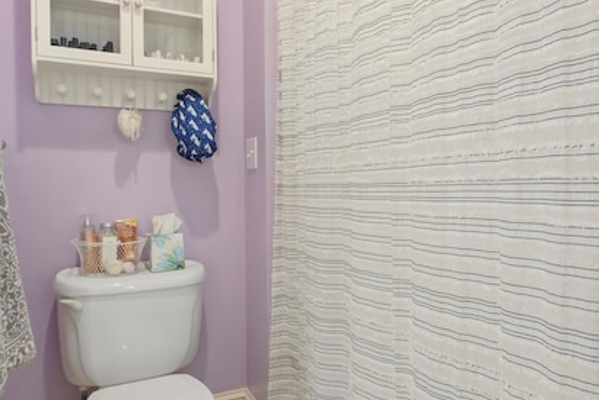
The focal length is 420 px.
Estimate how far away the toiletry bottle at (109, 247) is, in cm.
146.7
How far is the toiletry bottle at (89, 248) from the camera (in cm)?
145.7
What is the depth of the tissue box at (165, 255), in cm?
153.0
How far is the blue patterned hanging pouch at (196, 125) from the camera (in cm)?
162.5
